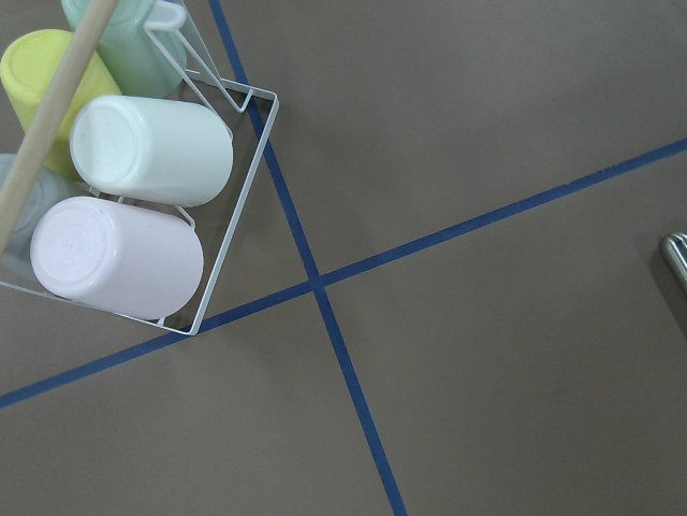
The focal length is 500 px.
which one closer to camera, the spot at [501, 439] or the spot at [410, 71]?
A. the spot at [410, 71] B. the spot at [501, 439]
B
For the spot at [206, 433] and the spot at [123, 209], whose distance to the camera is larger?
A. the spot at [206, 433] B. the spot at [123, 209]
A
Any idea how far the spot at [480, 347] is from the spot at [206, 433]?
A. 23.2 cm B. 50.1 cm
A
